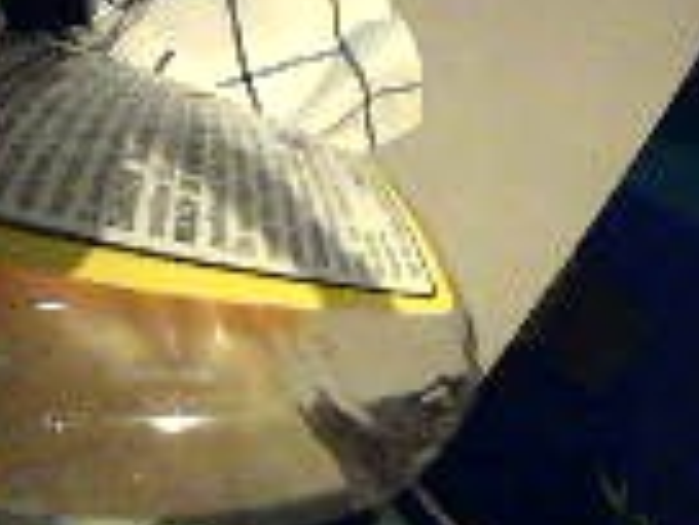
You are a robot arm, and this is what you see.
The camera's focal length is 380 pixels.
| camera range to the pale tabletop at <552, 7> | 26.8 cm |
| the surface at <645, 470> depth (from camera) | 94.1 cm |
